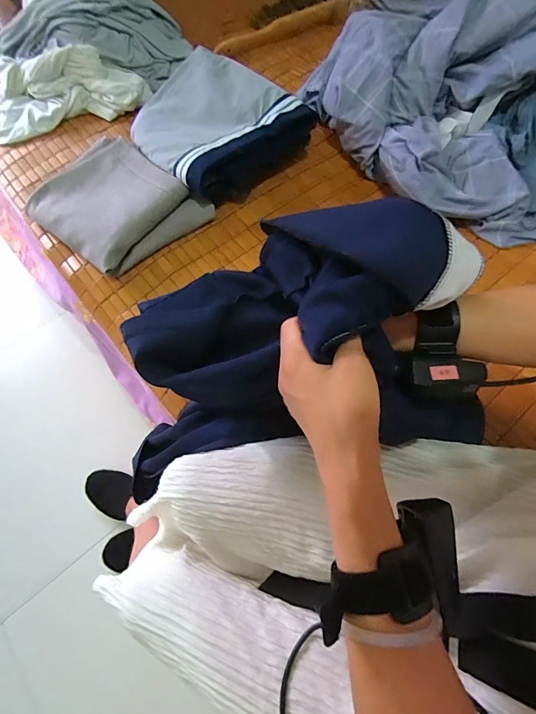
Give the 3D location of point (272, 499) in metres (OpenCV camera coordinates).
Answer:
(0.004, 0.146, 0.385)

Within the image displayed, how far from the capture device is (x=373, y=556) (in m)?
0.21

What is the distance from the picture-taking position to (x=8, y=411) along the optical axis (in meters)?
1.08

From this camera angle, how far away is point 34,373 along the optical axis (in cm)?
112.8

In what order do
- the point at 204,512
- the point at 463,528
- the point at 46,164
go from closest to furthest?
the point at 463,528
the point at 204,512
the point at 46,164

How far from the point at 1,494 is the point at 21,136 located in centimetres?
87.2

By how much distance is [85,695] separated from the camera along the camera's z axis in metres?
0.84

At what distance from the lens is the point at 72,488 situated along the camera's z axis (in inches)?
43.35

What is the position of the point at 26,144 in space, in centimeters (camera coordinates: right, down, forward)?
(-45.2, -39.9, 70.6)

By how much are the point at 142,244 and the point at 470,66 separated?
1.987 ft

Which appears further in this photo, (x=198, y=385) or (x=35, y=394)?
(x=35, y=394)

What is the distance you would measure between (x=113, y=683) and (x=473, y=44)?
4.776ft

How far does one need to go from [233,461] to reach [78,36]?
0.85m

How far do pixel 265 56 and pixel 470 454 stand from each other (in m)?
0.92

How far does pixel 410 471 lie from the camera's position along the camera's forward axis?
14.52 inches

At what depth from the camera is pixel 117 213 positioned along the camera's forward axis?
0.58 m

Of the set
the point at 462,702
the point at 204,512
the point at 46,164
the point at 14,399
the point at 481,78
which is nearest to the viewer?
the point at 462,702

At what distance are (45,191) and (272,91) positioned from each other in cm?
40.8

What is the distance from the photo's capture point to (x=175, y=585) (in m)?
0.41

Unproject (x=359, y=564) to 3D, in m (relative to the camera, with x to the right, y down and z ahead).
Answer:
(0.051, 0.116, 0.210)

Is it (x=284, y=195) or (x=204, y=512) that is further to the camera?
(x=284, y=195)

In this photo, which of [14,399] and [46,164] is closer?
[46,164]

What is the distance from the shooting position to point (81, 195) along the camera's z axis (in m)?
0.59
